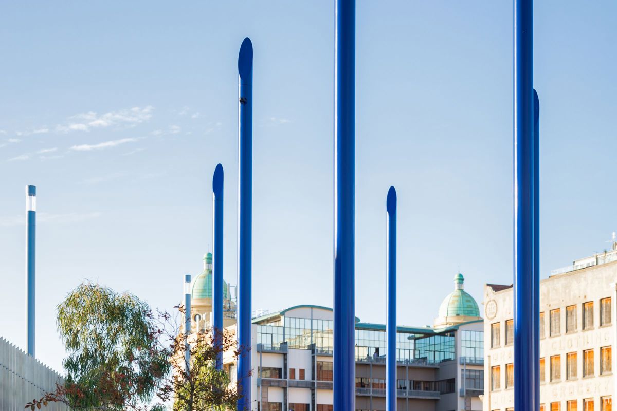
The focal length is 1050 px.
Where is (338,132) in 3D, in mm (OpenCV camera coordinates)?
(597, -1479, 21188)

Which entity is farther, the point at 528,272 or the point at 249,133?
the point at 249,133

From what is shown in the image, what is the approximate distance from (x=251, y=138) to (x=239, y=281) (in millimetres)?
3748

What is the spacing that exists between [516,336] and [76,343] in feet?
47.7

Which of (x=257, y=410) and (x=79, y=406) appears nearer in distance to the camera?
(x=79, y=406)

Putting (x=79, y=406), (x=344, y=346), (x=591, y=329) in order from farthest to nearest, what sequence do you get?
(x=591, y=329) > (x=79, y=406) > (x=344, y=346)

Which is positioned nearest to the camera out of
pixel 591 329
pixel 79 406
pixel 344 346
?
pixel 344 346

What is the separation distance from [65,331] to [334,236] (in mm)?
13280

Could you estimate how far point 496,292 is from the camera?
3130 inches

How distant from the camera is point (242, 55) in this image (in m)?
27.5

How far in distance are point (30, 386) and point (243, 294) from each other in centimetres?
581

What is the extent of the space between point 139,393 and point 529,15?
13.0 metres

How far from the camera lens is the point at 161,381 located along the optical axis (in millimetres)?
29594

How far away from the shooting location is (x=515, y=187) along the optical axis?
2266 cm

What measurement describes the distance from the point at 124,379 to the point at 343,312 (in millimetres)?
7534

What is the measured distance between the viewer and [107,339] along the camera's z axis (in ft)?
103

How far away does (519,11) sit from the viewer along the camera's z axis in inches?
899

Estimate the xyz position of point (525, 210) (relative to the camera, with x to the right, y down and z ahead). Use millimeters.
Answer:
(4643, 115, 22438)

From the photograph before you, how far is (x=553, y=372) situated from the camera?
72500 mm

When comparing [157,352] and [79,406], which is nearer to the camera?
[157,352]

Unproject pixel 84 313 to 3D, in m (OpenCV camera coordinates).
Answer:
(-6.64, 3.20, 31.14)

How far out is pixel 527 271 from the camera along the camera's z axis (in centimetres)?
2225

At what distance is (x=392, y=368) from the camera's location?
3809 centimetres
